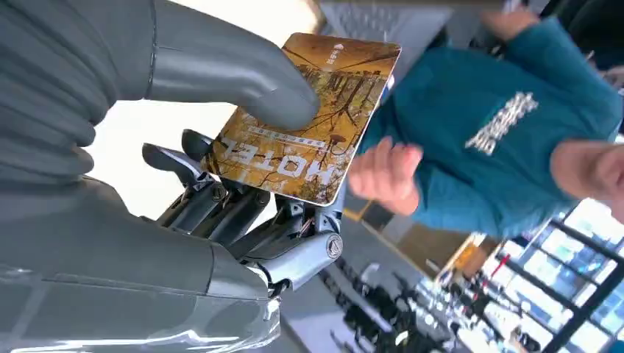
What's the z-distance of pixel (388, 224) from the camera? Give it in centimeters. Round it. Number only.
316
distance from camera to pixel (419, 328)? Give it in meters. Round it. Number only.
1.96
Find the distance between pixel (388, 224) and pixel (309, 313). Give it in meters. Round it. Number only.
1.17
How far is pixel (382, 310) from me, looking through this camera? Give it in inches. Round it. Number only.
82
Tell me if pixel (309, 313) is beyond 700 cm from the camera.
no
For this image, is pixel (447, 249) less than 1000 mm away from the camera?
no
